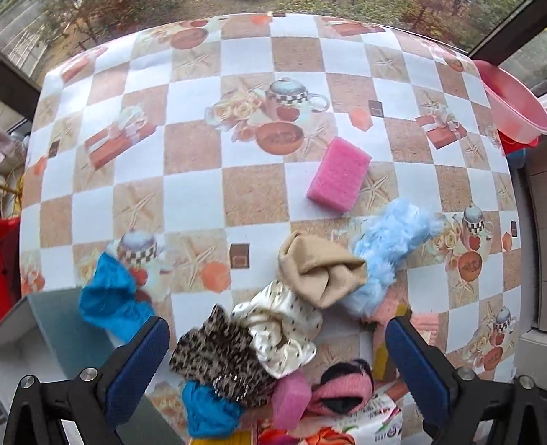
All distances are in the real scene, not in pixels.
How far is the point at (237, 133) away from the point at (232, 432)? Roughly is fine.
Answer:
about 328 mm
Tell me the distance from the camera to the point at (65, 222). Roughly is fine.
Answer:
about 245 mm
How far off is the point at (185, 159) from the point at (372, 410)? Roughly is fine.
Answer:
about 341 mm
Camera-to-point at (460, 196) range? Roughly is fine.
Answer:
about 281 mm
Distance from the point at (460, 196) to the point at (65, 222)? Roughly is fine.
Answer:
about 517 mm
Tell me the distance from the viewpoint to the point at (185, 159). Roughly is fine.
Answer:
about 265 mm
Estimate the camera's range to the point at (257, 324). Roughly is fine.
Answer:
about 214 mm
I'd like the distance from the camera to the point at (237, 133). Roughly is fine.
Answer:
about 272 mm
